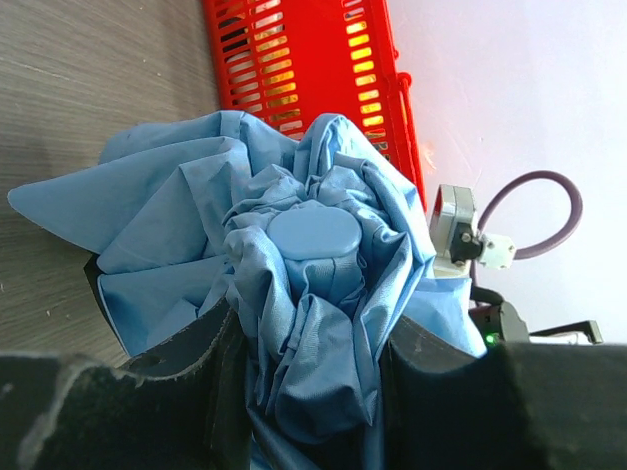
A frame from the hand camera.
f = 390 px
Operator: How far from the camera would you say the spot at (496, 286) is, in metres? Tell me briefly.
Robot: The estimated depth of the spot at (496, 286) from the camera is 0.78 metres.
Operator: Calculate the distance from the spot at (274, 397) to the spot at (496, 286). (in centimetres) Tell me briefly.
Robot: From the spot at (274, 397) to the spot at (496, 286) it is 79 centimetres.
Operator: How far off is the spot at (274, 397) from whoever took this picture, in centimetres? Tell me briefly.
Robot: The estimated depth of the spot at (274, 397) from the camera is 9 centimetres.
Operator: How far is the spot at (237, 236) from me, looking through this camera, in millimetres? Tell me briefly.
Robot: The z-distance from the camera to the spot at (237, 236) is 105 millimetres.
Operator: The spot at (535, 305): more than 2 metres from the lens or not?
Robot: nope
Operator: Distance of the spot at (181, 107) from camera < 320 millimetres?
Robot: nope
